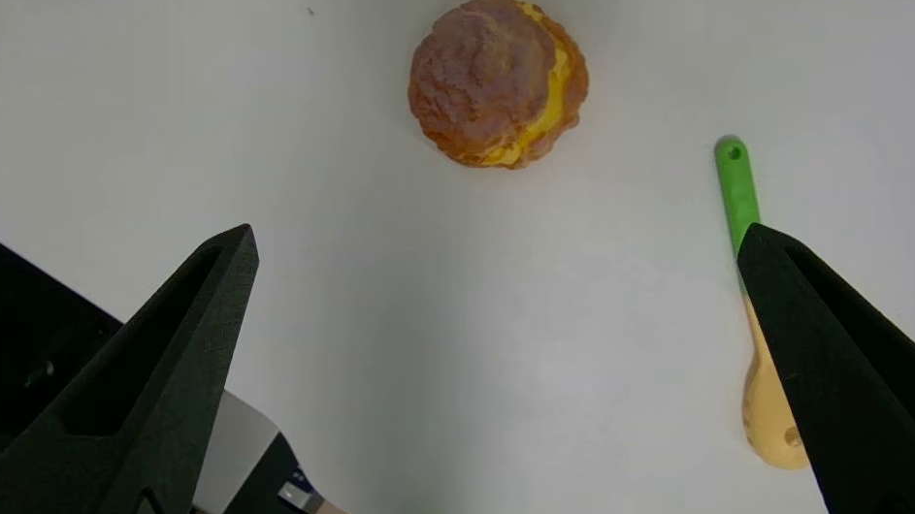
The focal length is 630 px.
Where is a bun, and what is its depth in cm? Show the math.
Location: (498, 81)
Endpoints: (435, 145), (555, 21)
Apparent size = sqrt((555 - 435)^2 + (145 - 21)^2) = 173 px
Actual size: about 7.2 cm
Distance = focal length * actual size / apparent size = 630 * 7.2 / 173 = 26.2 cm
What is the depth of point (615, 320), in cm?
32.9
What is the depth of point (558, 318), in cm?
33.1
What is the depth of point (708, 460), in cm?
34.2
